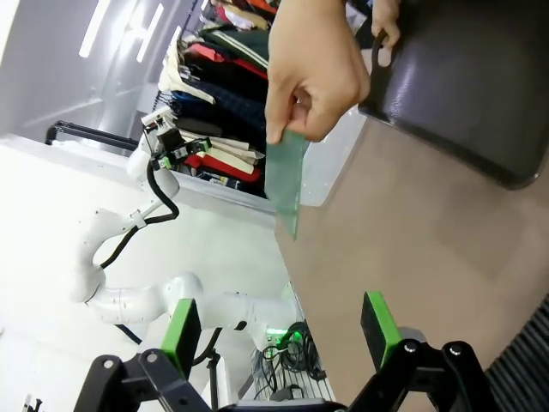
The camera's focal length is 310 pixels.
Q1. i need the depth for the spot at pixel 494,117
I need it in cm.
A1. about 31.1 cm

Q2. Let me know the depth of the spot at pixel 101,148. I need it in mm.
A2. about 2043 mm

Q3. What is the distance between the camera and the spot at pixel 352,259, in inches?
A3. about 21.5 in

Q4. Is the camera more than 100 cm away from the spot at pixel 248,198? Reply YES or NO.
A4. YES

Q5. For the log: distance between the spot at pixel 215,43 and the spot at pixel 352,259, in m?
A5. about 1.525 m

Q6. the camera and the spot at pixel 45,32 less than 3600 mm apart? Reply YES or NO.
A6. YES

